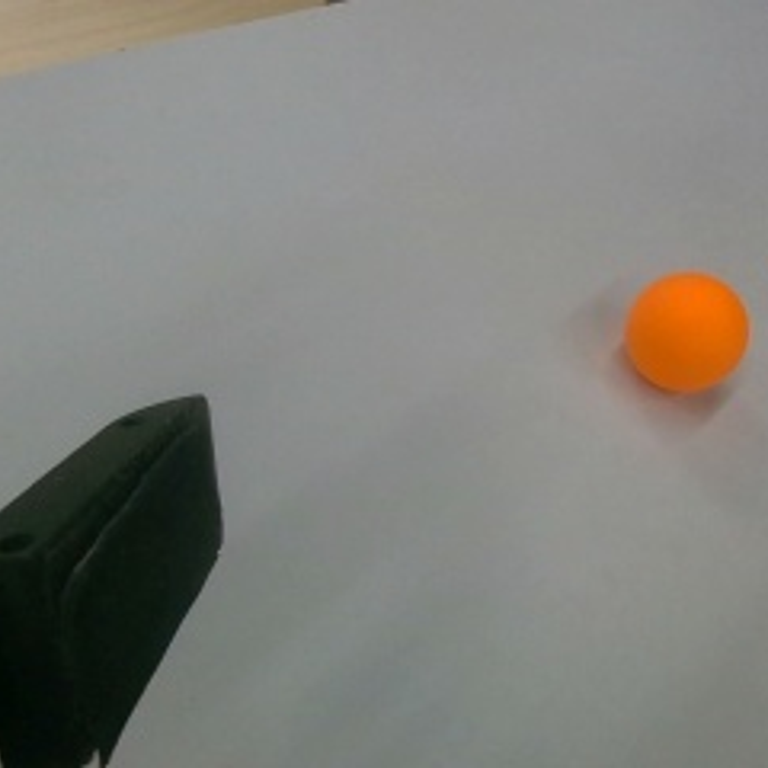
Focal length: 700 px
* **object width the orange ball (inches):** 1.5
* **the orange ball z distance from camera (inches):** 8.7
